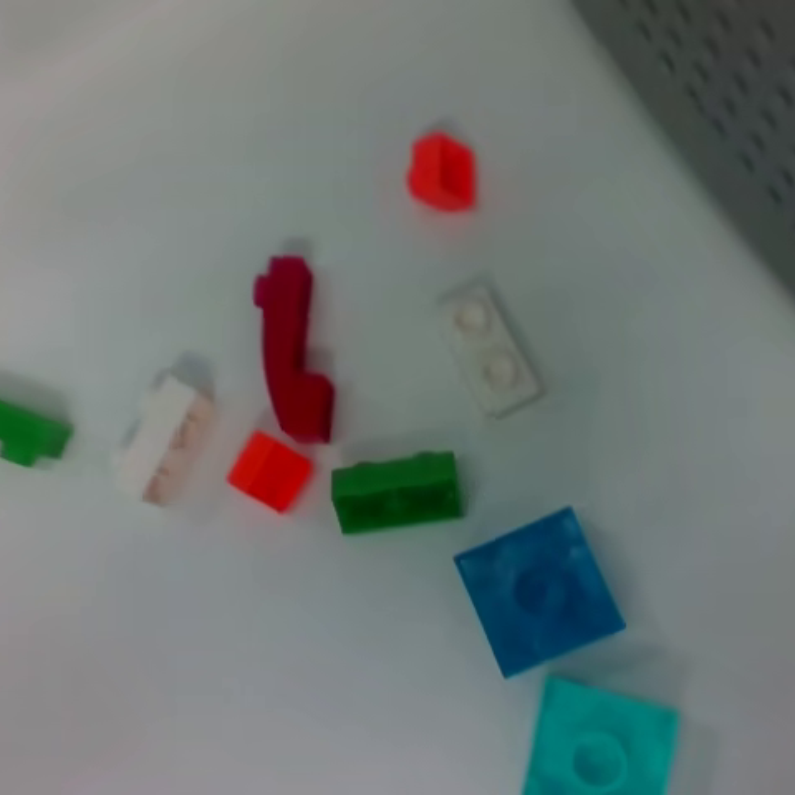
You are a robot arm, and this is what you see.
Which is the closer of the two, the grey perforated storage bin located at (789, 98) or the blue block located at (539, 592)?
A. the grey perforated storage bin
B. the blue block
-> A
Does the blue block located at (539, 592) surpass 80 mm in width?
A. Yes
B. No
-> B
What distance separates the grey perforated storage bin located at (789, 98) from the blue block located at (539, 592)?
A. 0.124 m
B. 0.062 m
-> A
